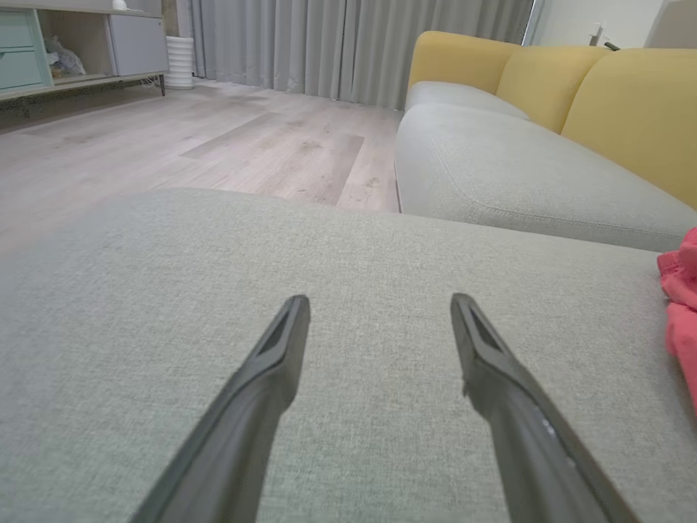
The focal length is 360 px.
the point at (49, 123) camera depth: 178.9 cm.
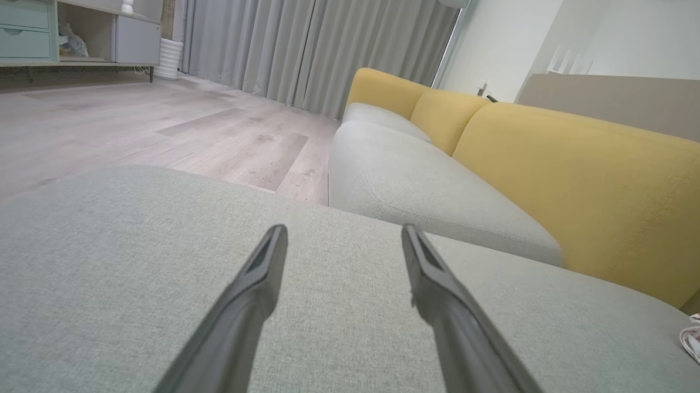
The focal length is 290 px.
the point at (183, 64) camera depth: 341.6 cm.
